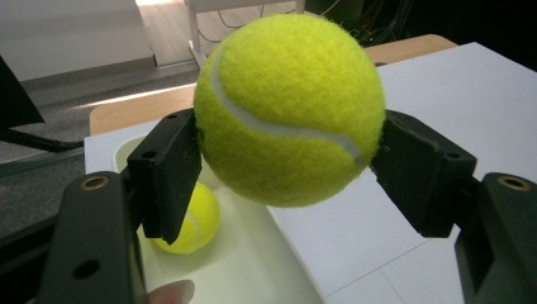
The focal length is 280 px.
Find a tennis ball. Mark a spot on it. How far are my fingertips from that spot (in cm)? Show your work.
Where the fingertips would meet: at (280, 139), depth ≈ 10.8 cm
Tennis ball: at (289, 94), depth ≈ 6.5 cm
Ahead = object depth − fingertip depth = 6.5 − 10.8 = -4.3 cm
Right of the fingertips ≈ 0.0 cm
Down from the fingertips ≈ -0.9 cm
Total distance = √(ahead² + right² + down²) = √((-4.3)² + 0.0² + (-0.9)²) = 4.4 cm
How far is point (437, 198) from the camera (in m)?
0.075
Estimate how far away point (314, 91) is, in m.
0.065
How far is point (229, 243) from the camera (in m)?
0.272
